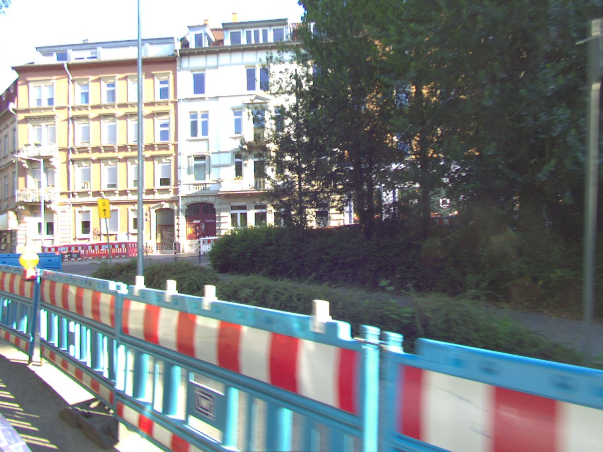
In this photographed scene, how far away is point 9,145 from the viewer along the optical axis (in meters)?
31.4

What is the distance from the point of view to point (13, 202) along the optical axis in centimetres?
3041

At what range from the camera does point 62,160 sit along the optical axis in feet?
96.1

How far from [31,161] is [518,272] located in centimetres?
3423

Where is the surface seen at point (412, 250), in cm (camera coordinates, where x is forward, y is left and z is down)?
(913, -266, 58)

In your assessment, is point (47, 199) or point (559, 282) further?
point (47, 199)

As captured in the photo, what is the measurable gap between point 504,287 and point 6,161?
3911 centimetres

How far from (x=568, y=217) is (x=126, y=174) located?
28.6 m

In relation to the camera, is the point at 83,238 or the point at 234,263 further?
the point at 83,238

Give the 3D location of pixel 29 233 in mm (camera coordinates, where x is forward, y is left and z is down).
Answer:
(29186, 21811, 601)

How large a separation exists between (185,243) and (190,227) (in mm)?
1294

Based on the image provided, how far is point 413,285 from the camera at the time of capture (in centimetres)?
850

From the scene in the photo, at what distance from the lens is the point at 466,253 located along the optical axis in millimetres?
7984

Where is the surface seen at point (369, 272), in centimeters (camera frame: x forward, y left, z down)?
(945, -168, 113)

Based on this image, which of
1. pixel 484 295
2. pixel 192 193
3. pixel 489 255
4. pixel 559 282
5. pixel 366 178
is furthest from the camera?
pixel 192 193

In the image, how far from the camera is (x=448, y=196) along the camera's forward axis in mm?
9112

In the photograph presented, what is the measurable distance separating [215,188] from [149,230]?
6.12 metres

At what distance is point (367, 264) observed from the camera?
9530mm

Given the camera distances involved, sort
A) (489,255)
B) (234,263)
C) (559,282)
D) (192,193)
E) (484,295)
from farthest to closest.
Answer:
(192,193)
(234,263)
(489,255)
(484,295)
(559,282)

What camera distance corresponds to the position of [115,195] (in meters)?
29.0

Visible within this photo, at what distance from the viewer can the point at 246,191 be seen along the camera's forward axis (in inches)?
1086

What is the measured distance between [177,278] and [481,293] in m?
6.17

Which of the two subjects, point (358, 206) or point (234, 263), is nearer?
point (358, 206)
